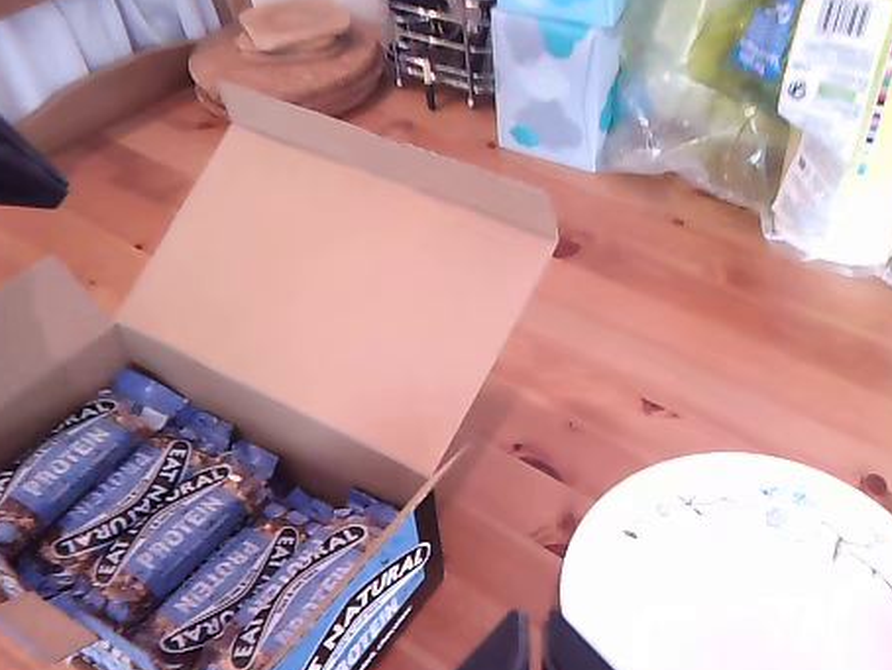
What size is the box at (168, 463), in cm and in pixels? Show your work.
Real span ~ 30.2 cm
Edge pixels: (64, 657), (350, 127)
Apparent span = sqrt((350 - 64)**2 + (657 - 127)**2) = 602 px
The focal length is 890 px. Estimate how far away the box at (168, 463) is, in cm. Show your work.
Depth = focal length * real span / apparent span = 890 * 30.2 / 602 = 44.6 cm
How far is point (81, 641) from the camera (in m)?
0.402
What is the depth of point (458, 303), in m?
0.459
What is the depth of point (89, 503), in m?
0.487
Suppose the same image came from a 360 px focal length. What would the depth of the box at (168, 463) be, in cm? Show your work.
Depth = focal length * real span / apparent span = 360 * 30.2 / 602 = 18.1 cm
